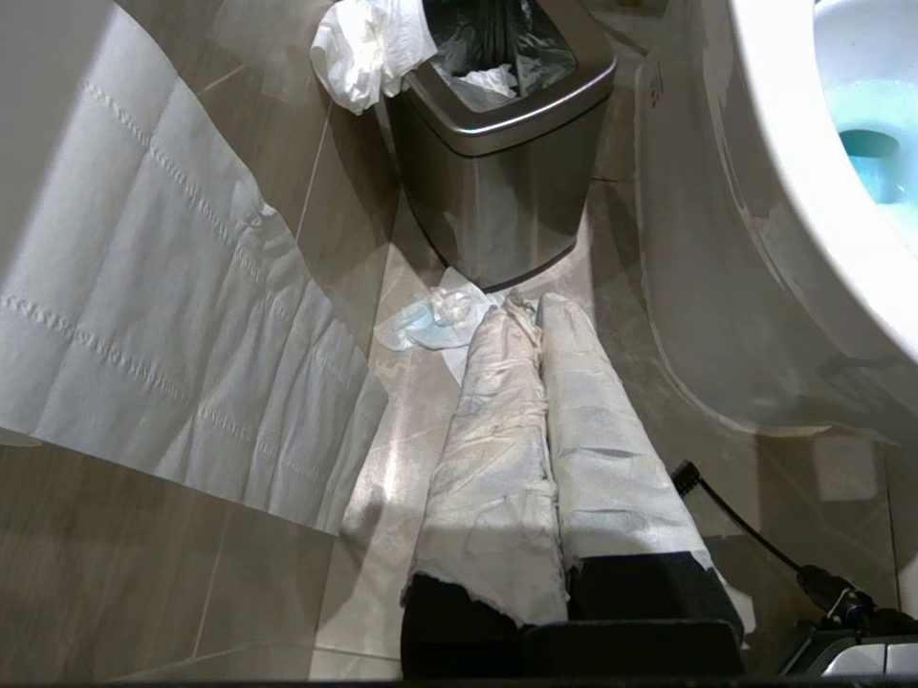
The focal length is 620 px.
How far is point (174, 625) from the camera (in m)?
0.39
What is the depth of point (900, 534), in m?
0.68
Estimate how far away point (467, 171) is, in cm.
58.1
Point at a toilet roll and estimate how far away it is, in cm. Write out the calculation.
Location: (96, 309)
Opposite edges: (65, 446), (162, 52)
Apparent size = sqrt((162 - 65)**2 + (446 - 52)**2) = 406 px
Real size ~ 10.6 cm
Depth = focal length * real size / apparent size = 620 * 10.6 / 406 = 16.2 cm
